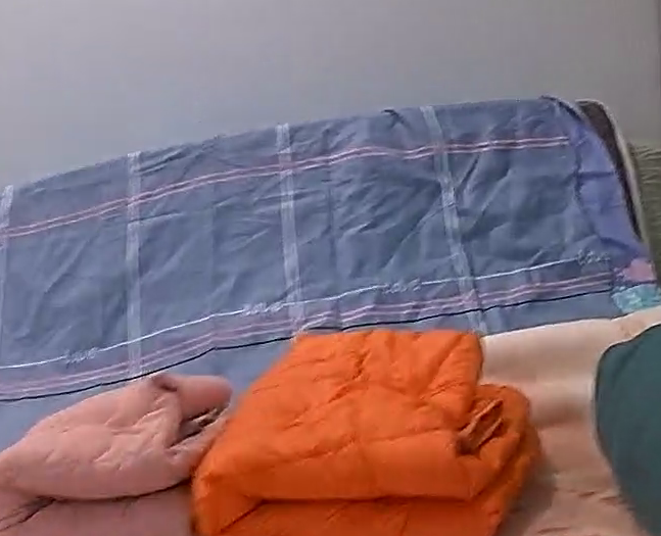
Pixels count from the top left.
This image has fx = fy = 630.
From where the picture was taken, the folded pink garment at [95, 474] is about 45.3 cm away.
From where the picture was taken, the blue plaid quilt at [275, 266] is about 114.7 cm away.
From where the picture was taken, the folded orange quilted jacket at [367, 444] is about 40.4 cm away.
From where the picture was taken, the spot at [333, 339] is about 64.5 cm away.
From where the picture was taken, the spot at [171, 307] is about 112.2 cm away.
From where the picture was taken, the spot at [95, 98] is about 132.4 cm away.
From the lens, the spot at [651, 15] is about 141.9 cm away.
